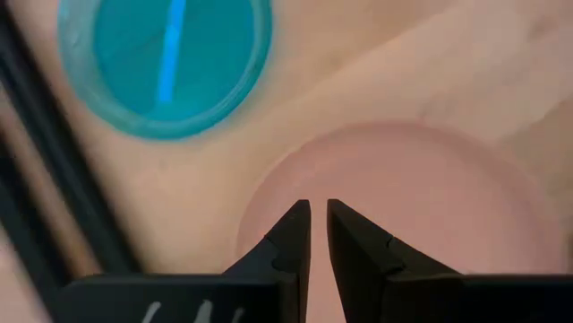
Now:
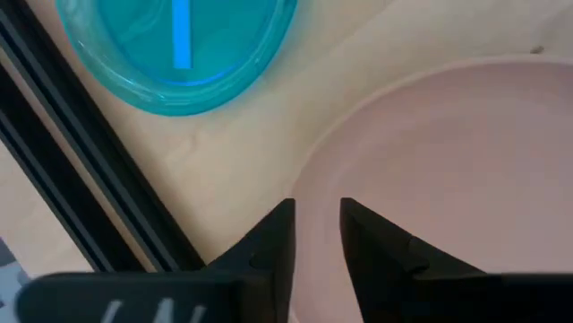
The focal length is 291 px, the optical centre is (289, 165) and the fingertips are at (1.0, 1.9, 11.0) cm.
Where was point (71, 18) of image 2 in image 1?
[69, 50]
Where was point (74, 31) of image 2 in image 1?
[69, 61]
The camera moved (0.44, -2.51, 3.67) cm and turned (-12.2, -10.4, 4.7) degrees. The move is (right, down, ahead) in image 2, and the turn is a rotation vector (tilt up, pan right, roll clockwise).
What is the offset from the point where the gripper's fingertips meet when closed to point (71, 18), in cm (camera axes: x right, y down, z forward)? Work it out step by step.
In image 1: (69, 50)
Lens distortion: small
Corrected for the turn = (69, 50) rotated by (12.2, 10.4, -4.7) degrees = (115, 7)
Disparity in x = 115 - 71 = 44 px
Pixels from centre = 115 - 289 = -174 px
Depth = (focal length * move right - pixels from centre * move ahead) / disparity = (291 * 0.44 - (-174) * 3.67) / 44 = (128.04 - (-638.58)) / 44 = 766.62 / 44 = 17.4 cm
Right of the camera ~ -13.2 cm
Down from the camera ~ -8.9 cm
From the fingertips = (right, down, depth) - fingertips = (-13.2, -8.9, 17.4) - (1.0, 1.9, 11.0) = (-14.2, -10.8, 6.4) cm
Would closing now pinch that exact spot? no
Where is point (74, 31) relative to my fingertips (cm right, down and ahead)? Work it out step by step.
In image 1: (69, 61)
Lens distortion: small
Corrected for the turn = (69, 61) rotated by (12.2, 10.4, -4.7) degrees = (118, 19)
Disparity in x = 118 - 74 = 44 px
Pixels from centre = 118 - 289 = -171 px
Depth = (focal length * move right - pixels from centre * move ahead) / disparity = (291 * 0.44 - (-171) * 3.67) / 44 = (128.04 - (-627.57)) / 44 = 755.61 / 44 = 17.2 cm
Right of the camera ~ -12.9 cm
Down from the camera ~ -8.0 cm
From the fingertips = (right, down, depth) - fingertips = (-12.9, -8.0, 17.2) - (1.0, 1.9, 11.0) = (-13.9, -9.9, 6.2) cm
Would closing now pinch that exact spot? no
